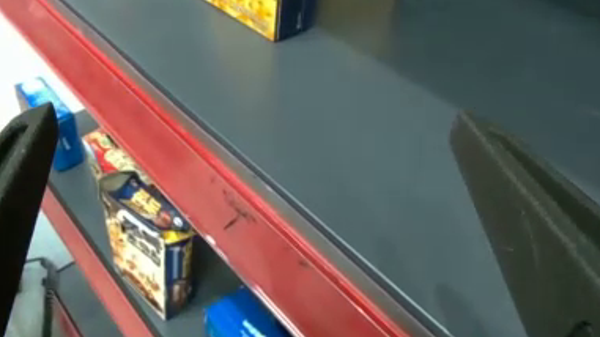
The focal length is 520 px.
1. which of the grey shelf board at (x=381, y=125) and the surface at (x=51, y=295) does the camera see from farther away
Looks like the surface at (x=51, y=295).
2. What distance separates the surface at (x=33, y=19) from the camera, in mm? No need to be exact.
It's 405 mm away.
3. is the surface at (x=407, y=114) behind the surface at (x=85, y=304) depth-wise
no
4. what is distance of the surface at (x=394, y=194) to the camera
Answer in mm. No need to be exact.
I'd estimate 285 mm.
5. Find the distance between the grey shelf board at (x=381, y=125) and the surface at (x=85, y=304). Answer in mm. No need to be exact.
Roughly 886 mm.
6. What's the z-distance of the surface at (x=449, y=85) from the camera, in mm? No need to be exact.
It's 355 mm away.
7. Distance of the surface at (x=367, y=3) from the lens, in mm? No need to be exact.
I'd estimate 419 mm.
